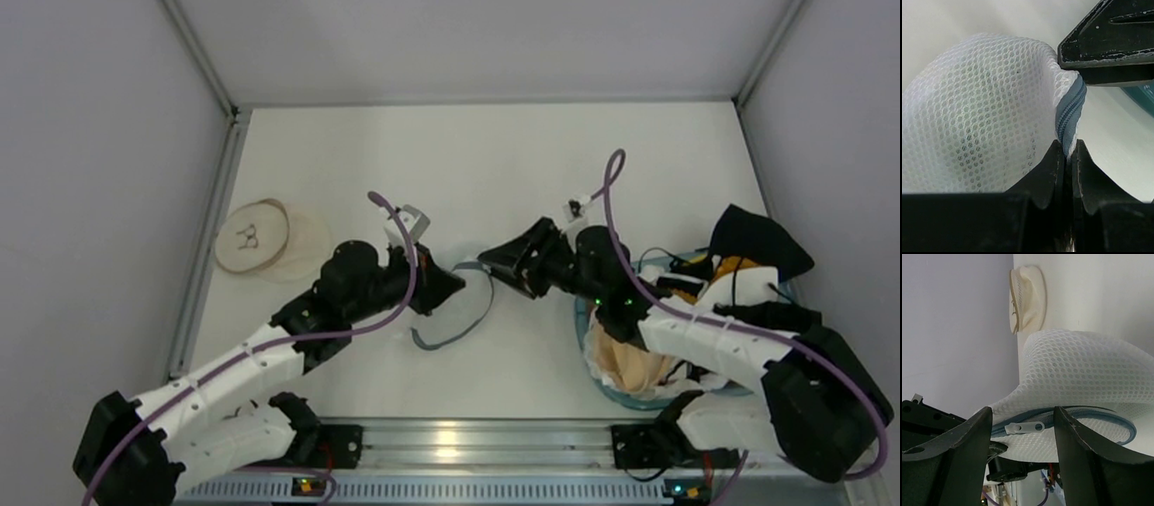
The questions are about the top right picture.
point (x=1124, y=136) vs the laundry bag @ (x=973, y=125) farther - Point (x=1124, y=136).
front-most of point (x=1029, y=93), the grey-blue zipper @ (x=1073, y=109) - The grey-blue zipper @ (x=1073, y=109).
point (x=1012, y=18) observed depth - 36.7 centimetres.
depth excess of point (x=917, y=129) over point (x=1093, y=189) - 9.5 centimetres.
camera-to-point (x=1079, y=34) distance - 14.4 centimetres.
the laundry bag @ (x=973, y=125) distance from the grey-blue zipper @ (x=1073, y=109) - 7.3 centimetres.
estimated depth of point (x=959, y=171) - 18.1 centimetres.
